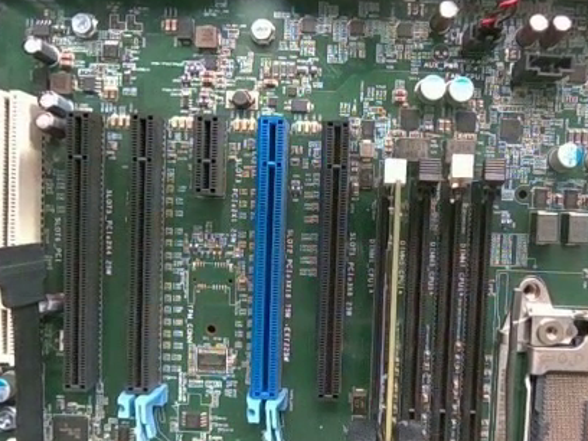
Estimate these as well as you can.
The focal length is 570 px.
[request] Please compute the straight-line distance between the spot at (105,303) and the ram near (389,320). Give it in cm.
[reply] 9.5 cm
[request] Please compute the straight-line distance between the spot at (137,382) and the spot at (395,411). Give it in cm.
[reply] 8.5 cm
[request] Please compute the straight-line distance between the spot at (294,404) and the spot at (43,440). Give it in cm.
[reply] 8.3 cm
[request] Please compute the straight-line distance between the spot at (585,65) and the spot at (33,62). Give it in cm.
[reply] 18.3 cm
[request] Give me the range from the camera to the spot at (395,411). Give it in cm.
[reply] 18.3 cm
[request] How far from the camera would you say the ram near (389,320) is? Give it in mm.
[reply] 182 mm
